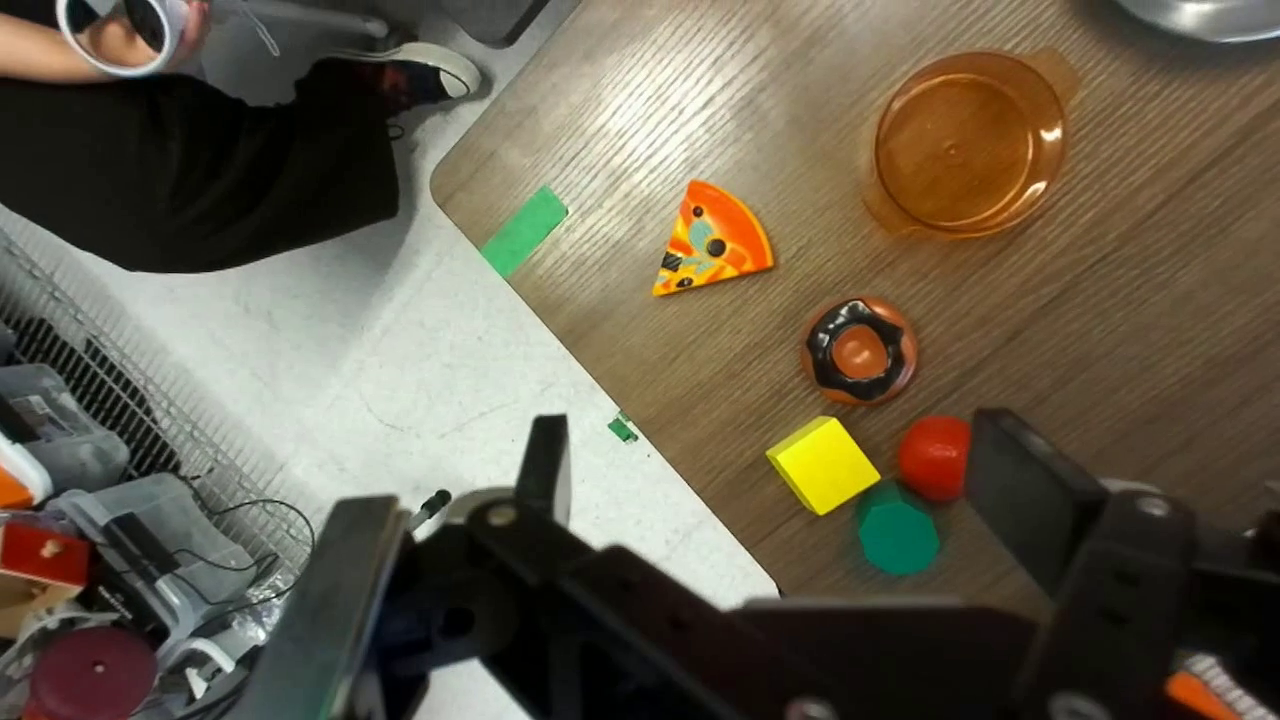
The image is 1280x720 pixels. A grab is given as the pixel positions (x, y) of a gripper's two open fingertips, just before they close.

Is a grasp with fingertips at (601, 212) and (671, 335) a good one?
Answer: No

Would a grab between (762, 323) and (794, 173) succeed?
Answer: No

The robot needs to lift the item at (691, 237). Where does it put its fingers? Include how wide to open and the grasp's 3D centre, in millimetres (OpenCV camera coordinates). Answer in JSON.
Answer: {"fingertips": [[690, 311], [714, 163]], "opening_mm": 84, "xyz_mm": [36, -69, 416]}

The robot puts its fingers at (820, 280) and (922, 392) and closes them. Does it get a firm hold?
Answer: Yes

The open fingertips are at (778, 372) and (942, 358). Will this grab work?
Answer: Yes

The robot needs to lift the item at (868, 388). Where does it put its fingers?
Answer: [[787, 374], [929, 322]]

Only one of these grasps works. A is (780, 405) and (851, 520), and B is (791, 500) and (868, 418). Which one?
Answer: B

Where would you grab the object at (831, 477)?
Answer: [[781, 485], [871, 426]]

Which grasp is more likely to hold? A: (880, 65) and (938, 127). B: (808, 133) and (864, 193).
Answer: A

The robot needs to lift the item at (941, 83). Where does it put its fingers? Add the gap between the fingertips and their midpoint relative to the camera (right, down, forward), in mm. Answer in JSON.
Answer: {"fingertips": [[967, 116], [993, 36]], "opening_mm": 39, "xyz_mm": [171, -141, 366]}

